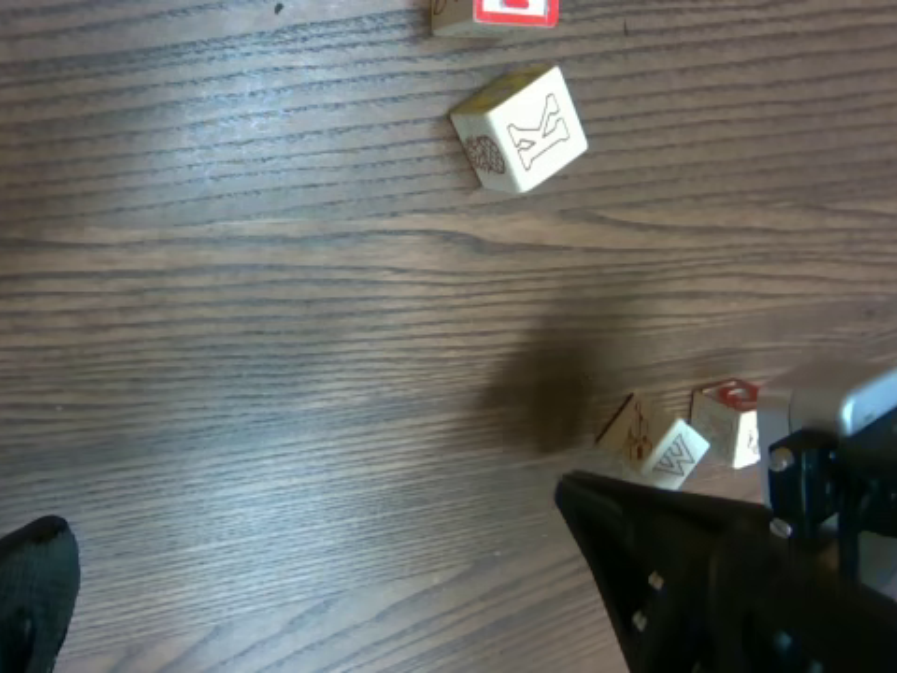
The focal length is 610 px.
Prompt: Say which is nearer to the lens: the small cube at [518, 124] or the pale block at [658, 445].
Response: I'd say the small cube.

